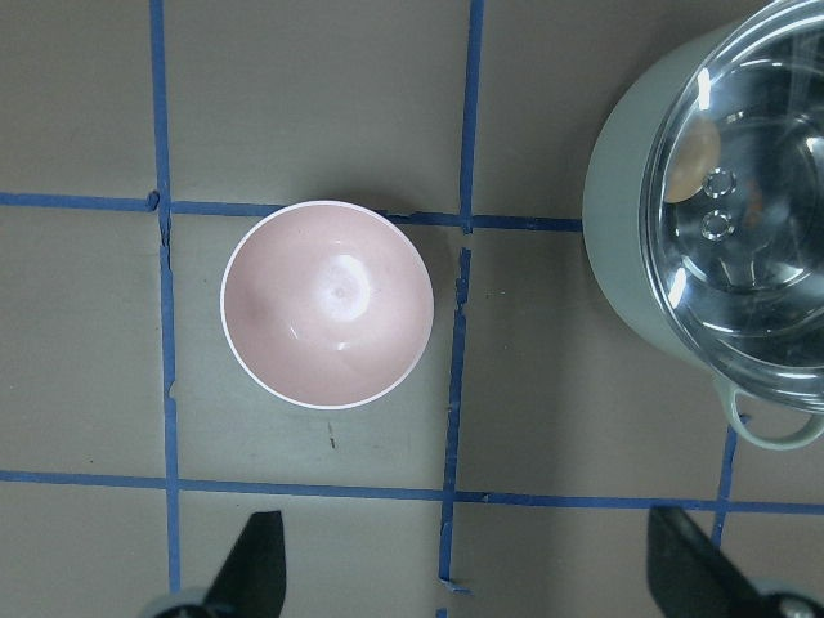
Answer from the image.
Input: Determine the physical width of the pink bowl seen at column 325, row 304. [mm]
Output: Approx. 148 mm
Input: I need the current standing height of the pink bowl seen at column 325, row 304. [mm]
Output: Approx. 65 mm
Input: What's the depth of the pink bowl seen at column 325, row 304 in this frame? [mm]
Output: Approx. 475 mm
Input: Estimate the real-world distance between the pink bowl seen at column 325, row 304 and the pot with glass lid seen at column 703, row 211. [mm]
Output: Approx. 292 mm
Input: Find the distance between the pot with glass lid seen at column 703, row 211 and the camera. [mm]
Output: Approx. 430 mm
